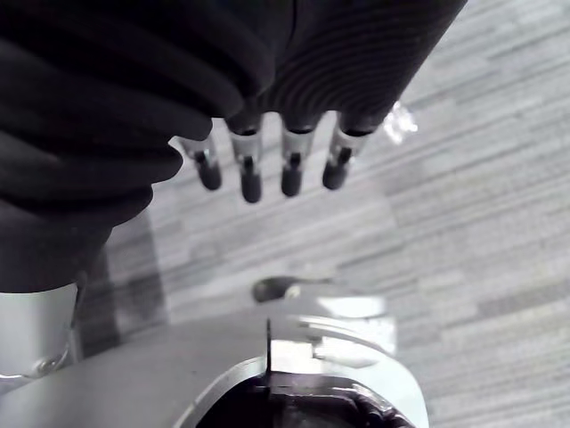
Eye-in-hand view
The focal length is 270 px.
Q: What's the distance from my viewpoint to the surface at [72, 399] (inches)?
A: 5.4
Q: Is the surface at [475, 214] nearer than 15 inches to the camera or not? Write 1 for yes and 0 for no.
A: 0
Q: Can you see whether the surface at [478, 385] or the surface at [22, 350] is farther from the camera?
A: surface at [478, 385]
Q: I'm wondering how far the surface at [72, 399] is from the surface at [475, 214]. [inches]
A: 24.3
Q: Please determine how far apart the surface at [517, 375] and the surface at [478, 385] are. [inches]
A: 2.7
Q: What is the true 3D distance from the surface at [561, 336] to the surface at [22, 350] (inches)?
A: 27.9
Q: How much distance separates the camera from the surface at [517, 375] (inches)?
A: 18.2
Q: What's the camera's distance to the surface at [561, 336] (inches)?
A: 17.7
